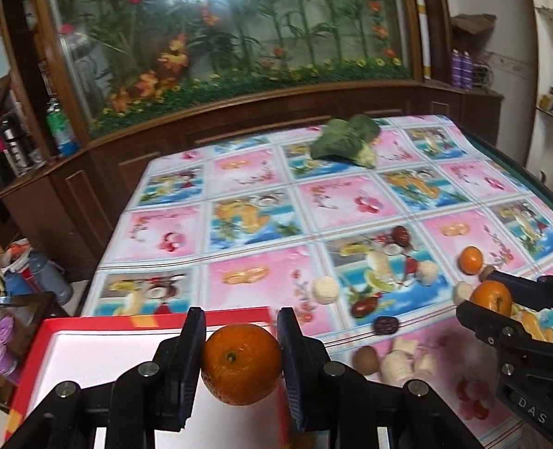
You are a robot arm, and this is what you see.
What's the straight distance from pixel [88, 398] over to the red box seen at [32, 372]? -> Around 258 millimeters, point to point.
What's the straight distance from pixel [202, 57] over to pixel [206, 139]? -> Around 408 millimeters, point to point.
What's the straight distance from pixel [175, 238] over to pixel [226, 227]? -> Around 78 millimeters, point to point.
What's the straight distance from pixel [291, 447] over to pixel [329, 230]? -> Around 266 millimeters, point to point.
